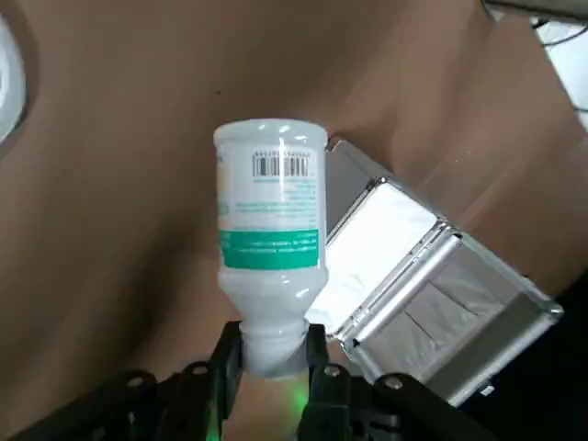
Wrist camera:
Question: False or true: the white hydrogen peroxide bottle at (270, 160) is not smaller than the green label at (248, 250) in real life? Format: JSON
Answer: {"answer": "true"}

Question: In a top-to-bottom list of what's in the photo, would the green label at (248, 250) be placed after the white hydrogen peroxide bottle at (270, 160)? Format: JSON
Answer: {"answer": "yes"}

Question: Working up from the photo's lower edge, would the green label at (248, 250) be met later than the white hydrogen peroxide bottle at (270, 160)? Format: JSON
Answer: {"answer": "no"}

